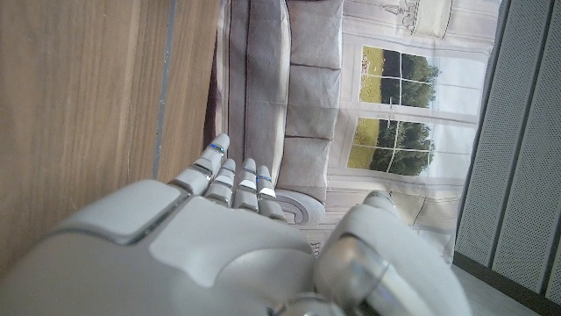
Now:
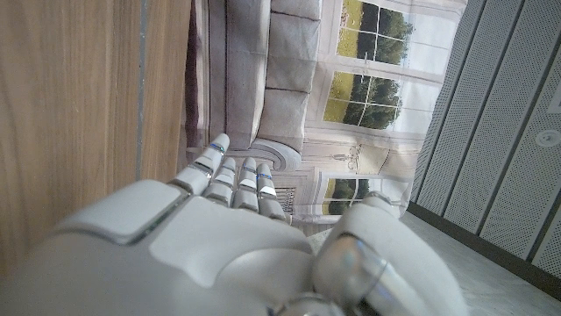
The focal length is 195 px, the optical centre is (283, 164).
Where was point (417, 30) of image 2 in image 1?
[443, 72]
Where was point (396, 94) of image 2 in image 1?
[427, 138]
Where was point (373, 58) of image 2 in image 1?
[399, 102]
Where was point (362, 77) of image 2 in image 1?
[388, 122]
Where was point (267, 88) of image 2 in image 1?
[287, 136]
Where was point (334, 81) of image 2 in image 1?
[358, 127]
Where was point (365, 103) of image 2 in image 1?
[393, 148]
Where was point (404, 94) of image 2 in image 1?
[436, 137]
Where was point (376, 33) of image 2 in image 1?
[400, 78]
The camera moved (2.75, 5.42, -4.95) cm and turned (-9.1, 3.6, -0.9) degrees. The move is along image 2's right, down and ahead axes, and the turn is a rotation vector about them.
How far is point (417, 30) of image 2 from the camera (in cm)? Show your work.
Same point in image 1: (443, 72)
Lens distortion: small, but non-square pixels can throw off triangulation
Depth ~ 63.6 cm
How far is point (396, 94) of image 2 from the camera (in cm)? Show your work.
Same point in image 1: (427, 138)
Lens distortion: small
Corrected for the turn = (427, 138) rotated by (9.1, -3.6, 0.9) degrees = (414, 110)
Shift in x = 414 - 396 = 18 px
Pixels from centre = 414 - 283 = 131 px
Depth = (focal length * move right - pixels from centre * move ahead) / shift = (195 * 2.75 - 131 * (-4.95)) / 18 = (536.25 - (-648.45)) / 18 = 1184.7 / 18 = 65.8 cm
